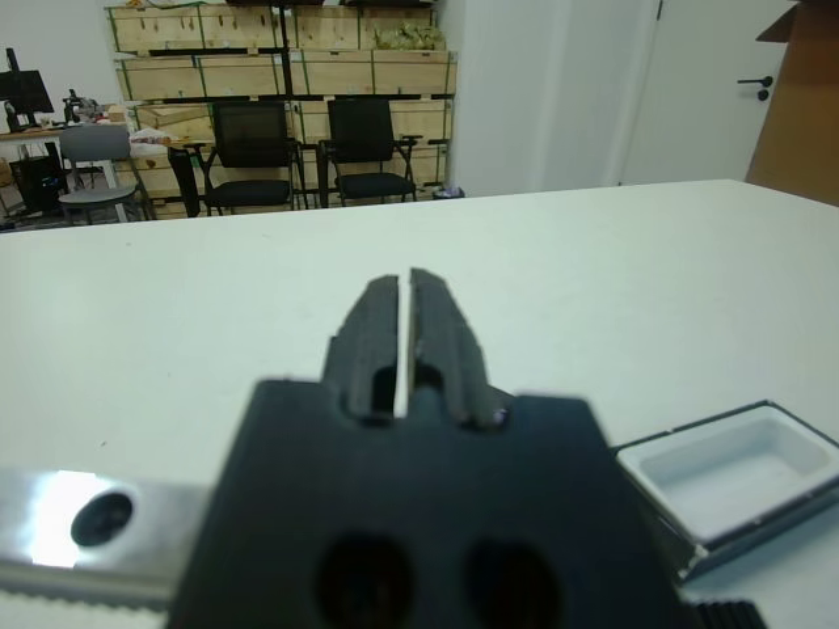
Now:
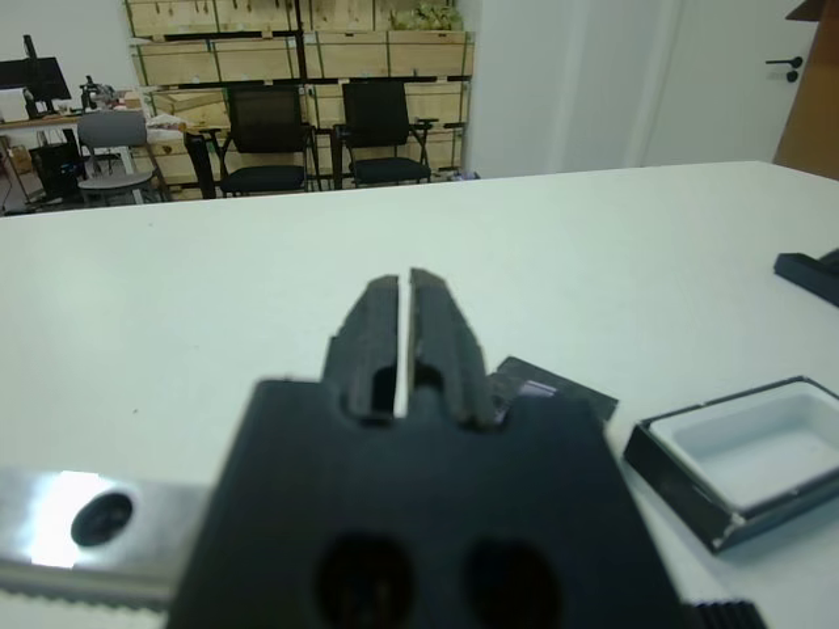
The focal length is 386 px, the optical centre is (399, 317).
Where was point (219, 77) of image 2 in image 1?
[204, 93]
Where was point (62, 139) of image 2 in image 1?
[43, 152]
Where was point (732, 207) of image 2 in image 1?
[703, 227]
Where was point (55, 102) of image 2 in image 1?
[37, 115]
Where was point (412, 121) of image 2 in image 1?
[397, 137]
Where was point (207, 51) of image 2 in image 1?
[193, 67]
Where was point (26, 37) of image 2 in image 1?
[9, 50]
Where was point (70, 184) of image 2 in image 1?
[50, 197]
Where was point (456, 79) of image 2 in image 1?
[440, 97]
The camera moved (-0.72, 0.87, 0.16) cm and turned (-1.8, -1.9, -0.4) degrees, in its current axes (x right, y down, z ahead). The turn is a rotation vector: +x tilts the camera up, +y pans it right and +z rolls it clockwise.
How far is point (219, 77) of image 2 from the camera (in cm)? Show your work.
In image 1: (204, 93)
Lens distortion: small
With the camera's turn undone = (204, 93) rotated by (1.8, 1.9, 0.4) degrees = (218, 79)
Disparity in y = 79 − 77 = 2 px, too small to triangulate
Depth by eye ≈ 247.9 cm
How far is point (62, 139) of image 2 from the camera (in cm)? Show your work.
In image 1: (43, 152)
Lens distortion: too large to triangulate
Depth by eye ≈ 275.6 cm
